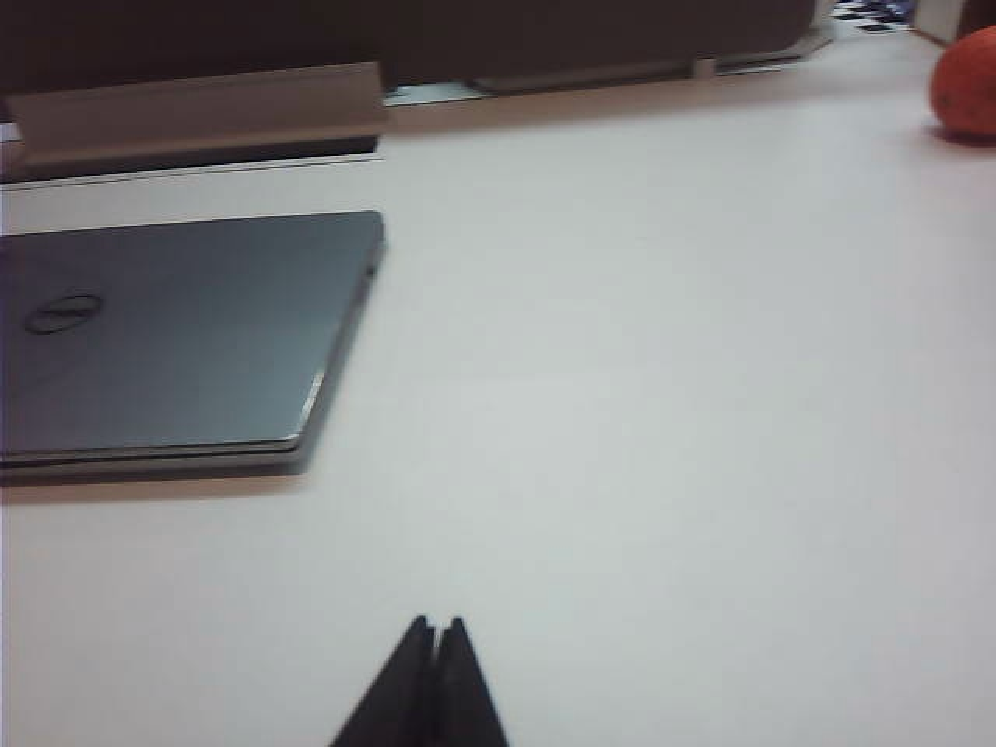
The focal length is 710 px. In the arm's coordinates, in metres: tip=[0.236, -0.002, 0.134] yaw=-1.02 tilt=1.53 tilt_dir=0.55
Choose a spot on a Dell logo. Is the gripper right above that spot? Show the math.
Dell logo: at (67, 312)
Spot straight below the gripper: below the picture
Gap right in the picture: about -0.250 m
Gap up in the picture: about 0.283 m
Picture right, in the arm's axes = (cos(yaw), sin(yaw)) = (cos(-1.02), sin(-1.02)) = (0.523, -0.852)
Picture up, in the arm's axes = (-sin(yaw), cos(yaw)) = (0.852, 0.523)
Move = gap right * picture right + gap up * picture up = -0.250 * (0.523, -0.852) + 0.283 * (0.852, 0.523) = (0.110, 0.361) m
Goal = tip + move = (0.236, -0.002) + (0.110, 0.361) = (0.346, 0.359) m
Distance to move = sqrt(0.110^2 + 0.361^2) = 0.377 m
Lined up (within 0.02 m)? 0.377 >= 0.02, so no
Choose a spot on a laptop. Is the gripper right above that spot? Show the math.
Laptop: at (171, 349)
Spot straight below the gripper: below the picture
Gap right in the picture: about -0.172 m
Gap up in the picture: about 0.239 m
Picture right, in the arm's axes = (cos(yaw), sin(yaw)) = (cos(-1.02), sin(-1.02)) = (0.523, -0.852)
Picture up, in the arm's axes = (-sin(yaw), cos(yaw)) = (0.852, 0.523)
Move = gap right * picture right + gap up * picture up = -0.172 * (0.523, -0.852) + 0.239 * (0.852, 0.523) = (0.114, 0.272) m
Goal = tip + move = (0.236, -0.002) + (0.114, 0.272) = (0.350, 0.270) m
Distance to move = sqrt(0.114^2 + 0.272^2) = 0.295 m
Lined up (within 0.02 m)? 0.295 >= 0.02, so no
